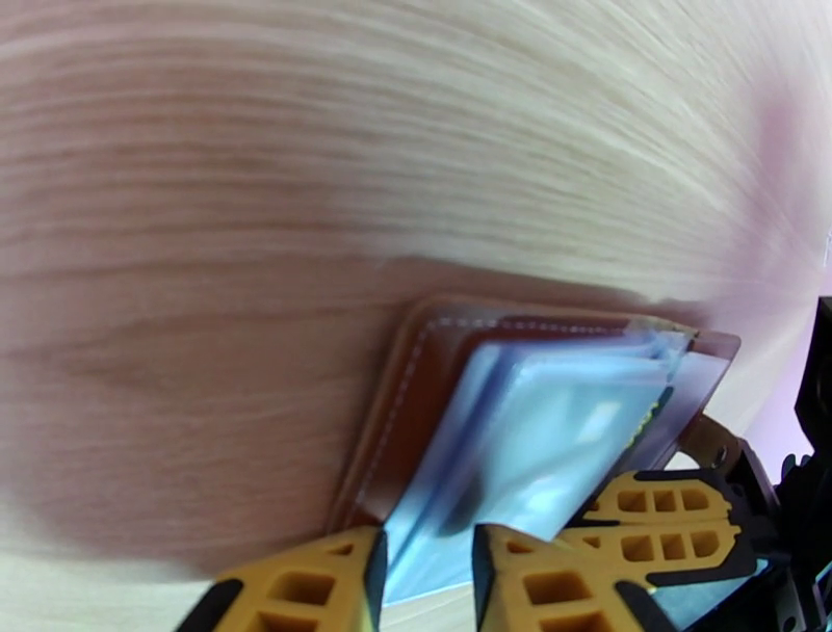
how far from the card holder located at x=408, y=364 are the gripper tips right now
Something like 4.8 centimeters.
